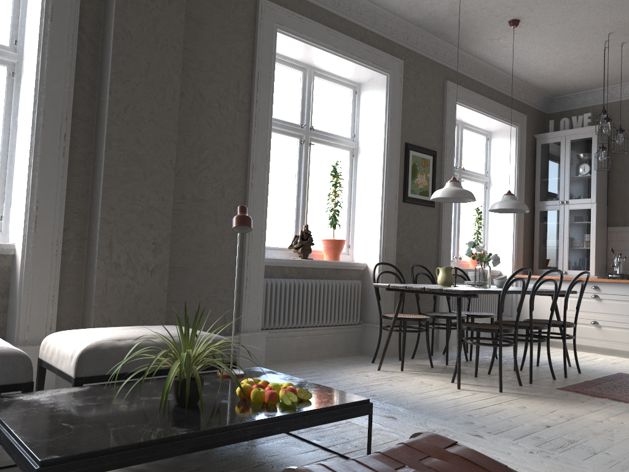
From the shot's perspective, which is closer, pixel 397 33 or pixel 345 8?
pixel 345 8

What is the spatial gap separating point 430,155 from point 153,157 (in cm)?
320

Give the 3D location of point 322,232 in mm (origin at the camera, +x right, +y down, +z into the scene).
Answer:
(-292, -62, 10058)

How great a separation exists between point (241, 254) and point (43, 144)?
5.15 ft

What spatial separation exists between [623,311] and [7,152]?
19.6ft

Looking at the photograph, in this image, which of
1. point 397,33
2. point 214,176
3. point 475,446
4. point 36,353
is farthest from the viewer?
point 397,33

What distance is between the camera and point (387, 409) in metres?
3.30

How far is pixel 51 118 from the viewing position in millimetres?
3307

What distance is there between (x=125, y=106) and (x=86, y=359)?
68.0 inches

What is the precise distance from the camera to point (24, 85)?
346cm

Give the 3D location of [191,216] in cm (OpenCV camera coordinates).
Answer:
(-106, -15, 396)

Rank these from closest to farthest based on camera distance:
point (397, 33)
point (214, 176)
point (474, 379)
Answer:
point (214, 176) < point (474, 379) < point (397, 33)

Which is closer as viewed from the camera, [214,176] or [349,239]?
[214,176]

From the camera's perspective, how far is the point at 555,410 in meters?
3.49

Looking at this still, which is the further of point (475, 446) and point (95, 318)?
point (95, 318)

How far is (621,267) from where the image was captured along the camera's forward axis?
6.57m

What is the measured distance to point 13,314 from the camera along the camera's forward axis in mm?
3241

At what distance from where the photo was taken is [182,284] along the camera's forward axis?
3.91m

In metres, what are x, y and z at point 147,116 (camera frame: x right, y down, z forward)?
(-1.24, -0.78, 3.54)

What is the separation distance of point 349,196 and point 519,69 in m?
2.74

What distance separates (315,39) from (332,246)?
1860 mm

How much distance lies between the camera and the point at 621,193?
22.6ft

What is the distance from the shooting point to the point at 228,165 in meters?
4.18
